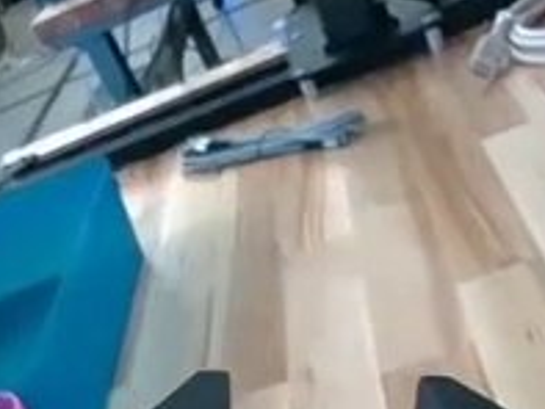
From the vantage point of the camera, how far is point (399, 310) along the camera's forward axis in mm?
437

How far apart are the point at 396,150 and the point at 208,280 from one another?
15.4 cm

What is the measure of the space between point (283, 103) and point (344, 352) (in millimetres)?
370

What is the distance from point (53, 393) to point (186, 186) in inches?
11.97

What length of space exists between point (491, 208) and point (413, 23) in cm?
29.2

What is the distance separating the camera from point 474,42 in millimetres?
709

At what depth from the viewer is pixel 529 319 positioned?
0.39 metres

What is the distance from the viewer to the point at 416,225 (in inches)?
19.82

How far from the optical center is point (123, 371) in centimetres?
49.3

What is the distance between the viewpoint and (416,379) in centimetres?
38.8

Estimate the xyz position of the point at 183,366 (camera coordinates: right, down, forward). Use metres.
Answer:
(-0.047, 0.086, 0.471)

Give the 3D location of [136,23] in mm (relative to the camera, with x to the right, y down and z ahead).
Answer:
(-270, -357, 1804)

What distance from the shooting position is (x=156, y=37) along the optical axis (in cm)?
184.2

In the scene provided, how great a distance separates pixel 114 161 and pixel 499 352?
1.579 ft

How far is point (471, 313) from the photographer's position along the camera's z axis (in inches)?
16.28

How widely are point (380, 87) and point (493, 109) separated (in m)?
0.14

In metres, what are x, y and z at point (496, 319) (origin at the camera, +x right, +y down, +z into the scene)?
(0.101, 0.052, 0.403)

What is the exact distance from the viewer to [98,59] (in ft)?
5.99
